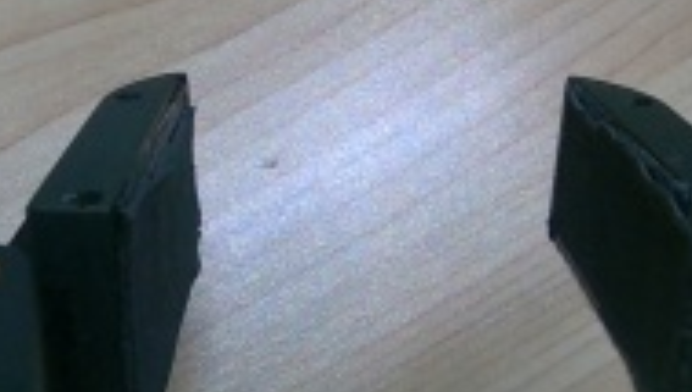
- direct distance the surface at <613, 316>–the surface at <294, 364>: 5.2 cm
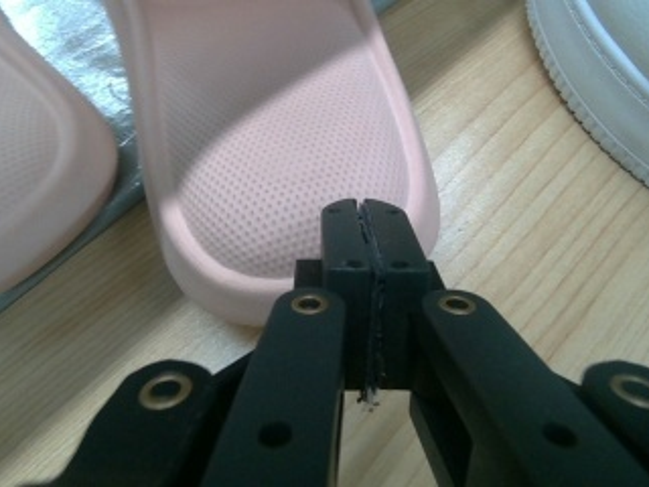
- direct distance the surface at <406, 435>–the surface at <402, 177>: 7.6 cm
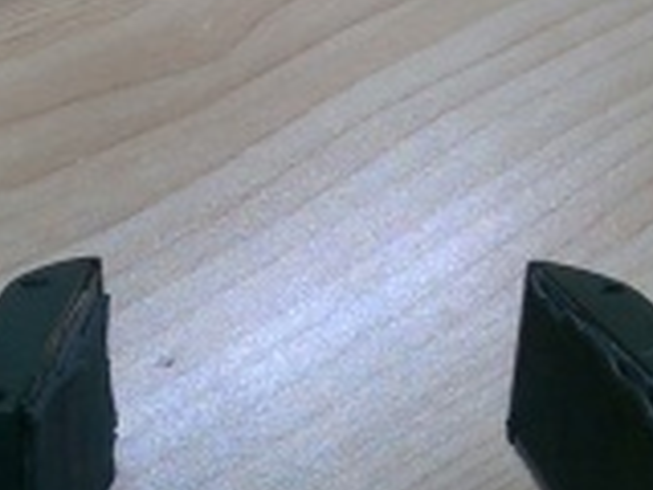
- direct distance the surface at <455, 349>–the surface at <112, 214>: 6.1 cm
